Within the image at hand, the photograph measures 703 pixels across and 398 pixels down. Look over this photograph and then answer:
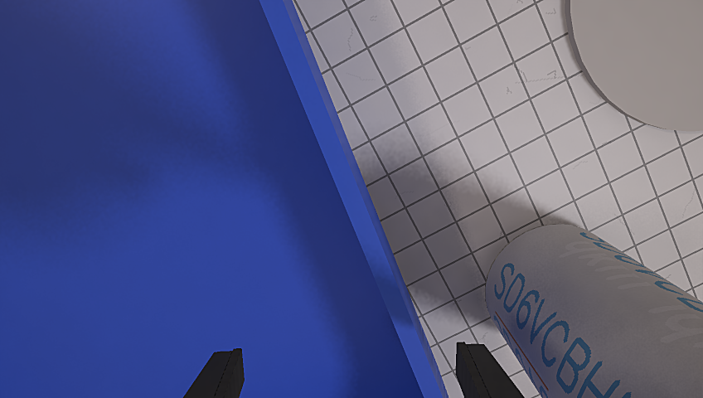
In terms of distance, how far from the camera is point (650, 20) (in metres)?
0.173

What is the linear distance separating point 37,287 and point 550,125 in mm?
205

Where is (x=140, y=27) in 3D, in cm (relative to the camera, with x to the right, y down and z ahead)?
(-7.2, -5.8, 16.8)

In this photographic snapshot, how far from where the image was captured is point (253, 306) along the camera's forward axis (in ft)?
0.642

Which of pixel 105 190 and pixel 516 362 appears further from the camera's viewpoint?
pixel 516 362

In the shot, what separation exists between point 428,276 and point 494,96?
0.074 m

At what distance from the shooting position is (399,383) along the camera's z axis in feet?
0.680

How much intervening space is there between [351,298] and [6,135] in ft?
0.456

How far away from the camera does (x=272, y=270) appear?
192mm

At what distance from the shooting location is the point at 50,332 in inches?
7.70

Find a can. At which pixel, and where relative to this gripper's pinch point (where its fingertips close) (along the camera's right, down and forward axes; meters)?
[593, 318], offset (0.065, -0.002, 0.027)

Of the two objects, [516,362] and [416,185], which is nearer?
[416,185]

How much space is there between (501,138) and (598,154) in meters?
0.039

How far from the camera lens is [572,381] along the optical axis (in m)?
0.126

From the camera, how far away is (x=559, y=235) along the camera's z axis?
0.178 metres

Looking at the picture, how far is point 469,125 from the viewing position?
0.184 meters

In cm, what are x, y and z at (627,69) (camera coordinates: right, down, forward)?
(9.9, -4.6, 17.7)
